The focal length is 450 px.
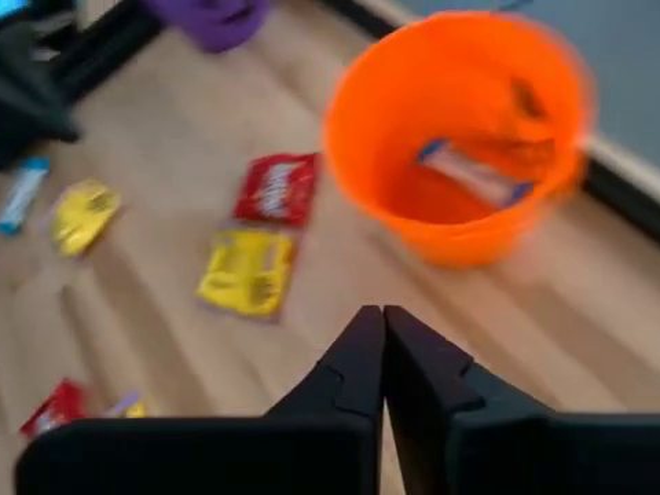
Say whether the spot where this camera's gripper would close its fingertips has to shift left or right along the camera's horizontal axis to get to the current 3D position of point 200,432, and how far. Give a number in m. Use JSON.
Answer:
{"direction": "left", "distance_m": 0.024}

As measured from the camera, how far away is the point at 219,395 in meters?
0.36

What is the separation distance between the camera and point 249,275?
37.9cm

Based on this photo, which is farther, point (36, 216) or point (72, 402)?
point (36, 216)

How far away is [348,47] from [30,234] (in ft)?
1.31

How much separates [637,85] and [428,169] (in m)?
1.23

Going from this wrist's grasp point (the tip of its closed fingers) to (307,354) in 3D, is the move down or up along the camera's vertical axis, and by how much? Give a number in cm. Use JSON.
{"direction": "down", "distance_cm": 6.4}

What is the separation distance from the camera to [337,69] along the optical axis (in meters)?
0.44

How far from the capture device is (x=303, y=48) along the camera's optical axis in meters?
0.47

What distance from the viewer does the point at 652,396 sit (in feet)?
0.87

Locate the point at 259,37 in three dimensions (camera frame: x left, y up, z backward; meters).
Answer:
(0.078, 0.233, -0.497)

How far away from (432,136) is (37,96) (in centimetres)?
28.5

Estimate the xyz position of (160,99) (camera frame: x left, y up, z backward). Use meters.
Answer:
(0.193, 0.168, -0.511)

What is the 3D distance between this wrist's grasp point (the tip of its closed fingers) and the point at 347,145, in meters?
0.20

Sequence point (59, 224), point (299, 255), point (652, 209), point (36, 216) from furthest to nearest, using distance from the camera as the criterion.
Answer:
1. point (36, 216)
2. point (59, 224)
3. point (299, 255)
4. point (652, 209)

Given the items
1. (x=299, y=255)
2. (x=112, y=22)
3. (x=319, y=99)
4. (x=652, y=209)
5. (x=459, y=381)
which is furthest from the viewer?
(x=112, y=22)

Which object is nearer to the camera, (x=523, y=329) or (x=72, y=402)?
(x=523, y=329)

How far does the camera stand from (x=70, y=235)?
0.46 meters

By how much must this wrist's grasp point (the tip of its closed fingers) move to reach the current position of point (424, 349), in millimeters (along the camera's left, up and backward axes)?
(-3, 0, 30)

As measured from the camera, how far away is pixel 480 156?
0.34m

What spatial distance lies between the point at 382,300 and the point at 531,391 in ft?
0.39

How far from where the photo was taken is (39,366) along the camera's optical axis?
0.43 m

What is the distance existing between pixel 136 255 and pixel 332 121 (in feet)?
0.87

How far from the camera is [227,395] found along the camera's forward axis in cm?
35.6

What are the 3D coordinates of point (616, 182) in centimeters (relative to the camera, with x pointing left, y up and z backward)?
(-20.3, 4.6, -30.7)

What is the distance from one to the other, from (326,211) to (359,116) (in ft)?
0.35
